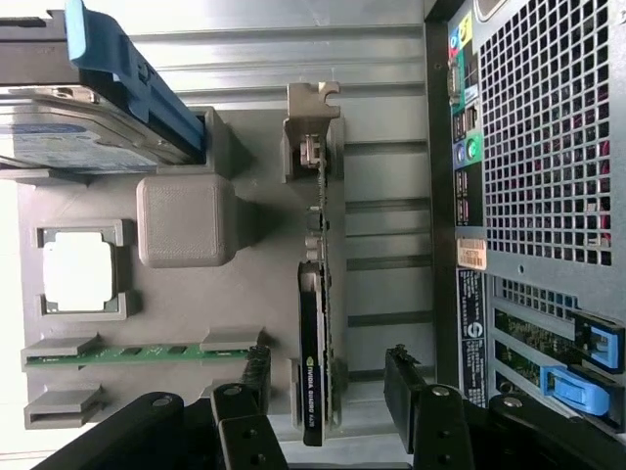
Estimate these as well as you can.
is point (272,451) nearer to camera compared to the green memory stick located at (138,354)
Yes

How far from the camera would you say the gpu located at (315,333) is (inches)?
7.4 inches

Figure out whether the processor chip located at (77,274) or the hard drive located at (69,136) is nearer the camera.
The hard drive

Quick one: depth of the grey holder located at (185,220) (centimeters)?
11.9 centimeters

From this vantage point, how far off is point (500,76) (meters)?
0.190 meters

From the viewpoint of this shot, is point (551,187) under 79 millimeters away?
No

